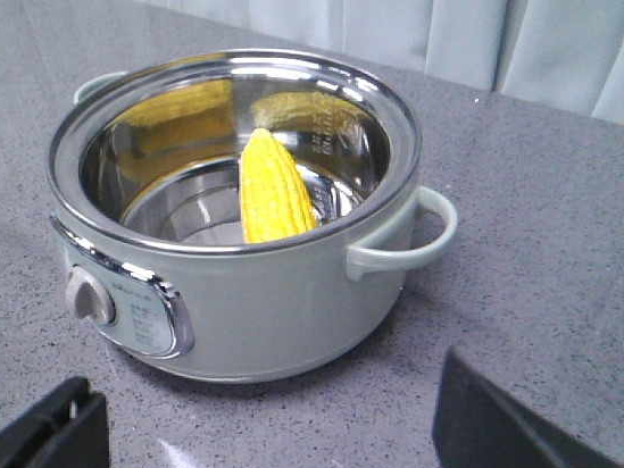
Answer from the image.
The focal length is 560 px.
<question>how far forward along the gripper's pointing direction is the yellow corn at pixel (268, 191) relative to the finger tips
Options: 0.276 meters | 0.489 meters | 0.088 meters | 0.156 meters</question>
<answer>0.276 meters</answer>
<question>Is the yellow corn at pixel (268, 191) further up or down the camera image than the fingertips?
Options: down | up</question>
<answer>up</answer>
